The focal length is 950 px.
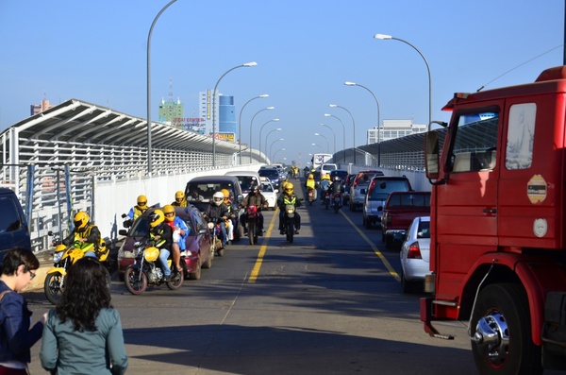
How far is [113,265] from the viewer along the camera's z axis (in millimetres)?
20812

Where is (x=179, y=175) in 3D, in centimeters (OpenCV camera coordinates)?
(-466, -55, 4284)

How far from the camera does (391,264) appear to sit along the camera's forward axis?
70.6ft

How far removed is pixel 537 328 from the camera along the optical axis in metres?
7.68

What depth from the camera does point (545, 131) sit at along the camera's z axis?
7.99m

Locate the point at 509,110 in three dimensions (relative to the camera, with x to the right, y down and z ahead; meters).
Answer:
(2.03, -0.69, 8.51)

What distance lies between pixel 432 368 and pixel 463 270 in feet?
3.97

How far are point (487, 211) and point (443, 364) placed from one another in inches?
83.7

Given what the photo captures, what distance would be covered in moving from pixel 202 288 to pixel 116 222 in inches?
428

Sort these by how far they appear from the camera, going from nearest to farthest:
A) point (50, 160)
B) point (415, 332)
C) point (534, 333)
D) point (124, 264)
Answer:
point (534, 333), point (415, 332), point (124, 264), point (50, 160)

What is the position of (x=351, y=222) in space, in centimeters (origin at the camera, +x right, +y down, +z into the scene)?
(269, 137, 3738)

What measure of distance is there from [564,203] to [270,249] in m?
17.7

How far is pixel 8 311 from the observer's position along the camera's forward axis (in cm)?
570

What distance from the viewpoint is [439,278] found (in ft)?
31.7

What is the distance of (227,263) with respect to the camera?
21.8 m

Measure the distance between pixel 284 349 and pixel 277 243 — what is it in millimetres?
16409

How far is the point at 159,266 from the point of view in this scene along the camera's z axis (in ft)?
54.3

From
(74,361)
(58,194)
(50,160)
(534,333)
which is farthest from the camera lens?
(50,160)

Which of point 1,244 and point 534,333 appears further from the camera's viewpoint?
point 1,244

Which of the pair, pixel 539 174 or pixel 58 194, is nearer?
pixel 539 174

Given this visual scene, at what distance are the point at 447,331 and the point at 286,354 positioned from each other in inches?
108

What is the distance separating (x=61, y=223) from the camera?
2380 cm

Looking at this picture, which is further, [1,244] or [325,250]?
[325,250]
